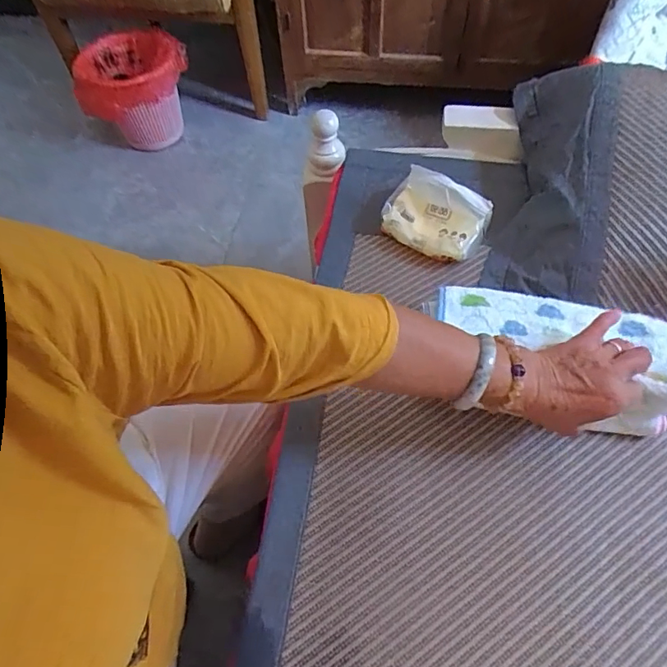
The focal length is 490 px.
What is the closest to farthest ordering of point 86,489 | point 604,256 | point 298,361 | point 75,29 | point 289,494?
point 86,489, point 298,361, point 289,494, point 604,256, point 75,29

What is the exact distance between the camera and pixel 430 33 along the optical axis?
1.481 m

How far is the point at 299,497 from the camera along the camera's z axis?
0.508 m

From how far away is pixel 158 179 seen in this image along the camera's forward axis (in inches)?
60.39

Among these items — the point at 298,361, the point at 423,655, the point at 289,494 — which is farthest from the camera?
the point at 289,494

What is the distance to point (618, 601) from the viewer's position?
451 mm

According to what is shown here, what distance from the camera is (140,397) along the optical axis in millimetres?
302

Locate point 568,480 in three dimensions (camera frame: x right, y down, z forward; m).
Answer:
(0.242, 0.152, 0.509)

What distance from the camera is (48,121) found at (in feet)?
5.340

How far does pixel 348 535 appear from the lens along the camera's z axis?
48.7 centimetres

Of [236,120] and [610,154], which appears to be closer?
[610,154]

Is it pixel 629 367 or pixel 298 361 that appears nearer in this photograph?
pixel 298 361

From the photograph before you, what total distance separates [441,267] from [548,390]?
254mm

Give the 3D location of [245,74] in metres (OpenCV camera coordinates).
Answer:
(-0.268, -0.786, 1.492)

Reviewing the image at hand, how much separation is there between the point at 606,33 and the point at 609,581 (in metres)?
1.085

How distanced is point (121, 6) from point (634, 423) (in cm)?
161.5

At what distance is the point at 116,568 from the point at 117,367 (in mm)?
135

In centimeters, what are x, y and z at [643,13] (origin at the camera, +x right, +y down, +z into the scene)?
(65.3, -67.4, 103.7)

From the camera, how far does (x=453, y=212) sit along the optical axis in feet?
2.094

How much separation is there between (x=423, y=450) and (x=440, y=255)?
0.835 feet

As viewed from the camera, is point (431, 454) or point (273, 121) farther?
point (273, 121)

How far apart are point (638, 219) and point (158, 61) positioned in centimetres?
132.9

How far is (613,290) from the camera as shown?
57.6 centimetres
